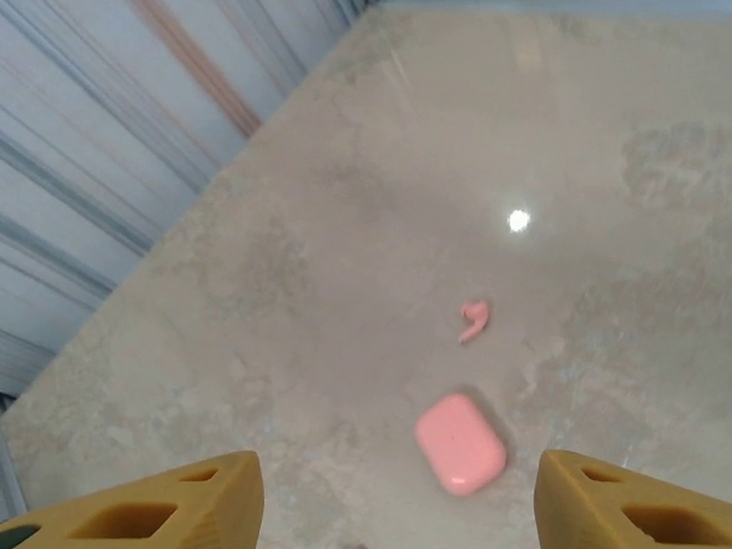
How big is the gap between the gripper tips and the pink earbud seen at x=478, y=312? Round it. That's about 27 centimeters.
